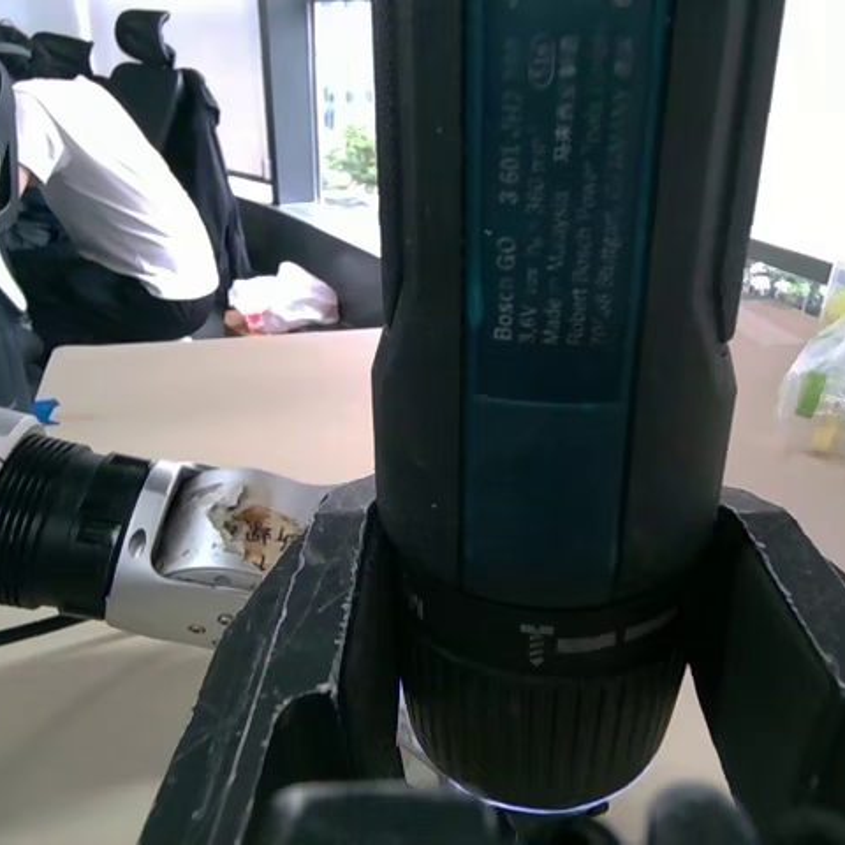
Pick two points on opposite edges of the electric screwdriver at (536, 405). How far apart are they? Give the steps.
Real size: about 3.5 cm
Edges: (375, 405), (731, 407)
Size in pixels = sqrt((731 - 375)^2 + (407 - 405)^2) = 356 px
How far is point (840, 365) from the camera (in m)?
0.518
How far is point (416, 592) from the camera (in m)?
0.073
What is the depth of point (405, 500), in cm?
7.0
